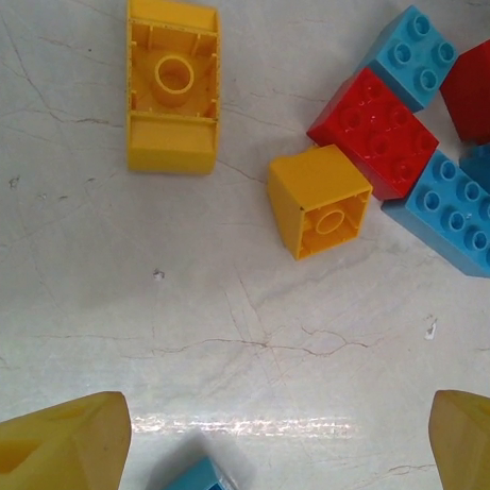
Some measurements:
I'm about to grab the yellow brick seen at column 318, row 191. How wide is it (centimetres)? I'd put it at 4.0 cm.
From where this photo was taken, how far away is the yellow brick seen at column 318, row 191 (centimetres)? The yellow brick seen at column 318, row 191 sits about 15.7 cm away.
